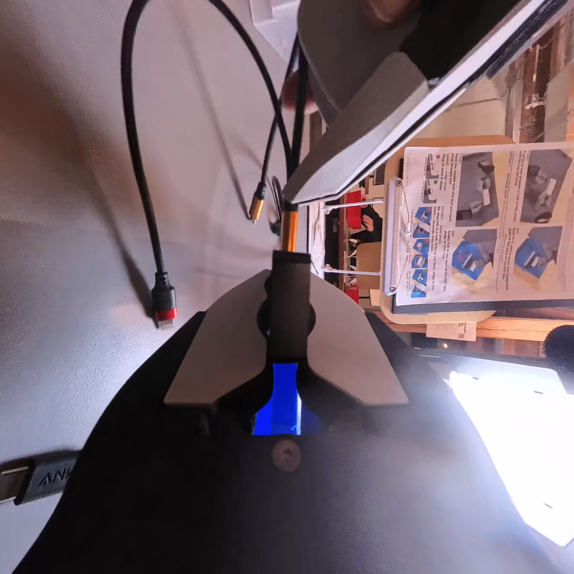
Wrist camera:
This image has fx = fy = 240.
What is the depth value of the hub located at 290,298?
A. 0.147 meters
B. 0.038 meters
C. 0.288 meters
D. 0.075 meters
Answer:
D.
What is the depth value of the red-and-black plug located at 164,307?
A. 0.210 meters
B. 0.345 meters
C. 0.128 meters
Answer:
C.
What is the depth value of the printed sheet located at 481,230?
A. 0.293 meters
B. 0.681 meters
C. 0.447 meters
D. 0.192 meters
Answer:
C.
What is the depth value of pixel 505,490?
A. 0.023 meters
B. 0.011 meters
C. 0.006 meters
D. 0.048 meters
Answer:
D.
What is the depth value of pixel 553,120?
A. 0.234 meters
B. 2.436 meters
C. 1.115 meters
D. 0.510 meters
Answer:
B.
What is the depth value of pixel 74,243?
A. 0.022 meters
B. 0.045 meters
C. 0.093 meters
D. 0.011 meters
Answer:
C.
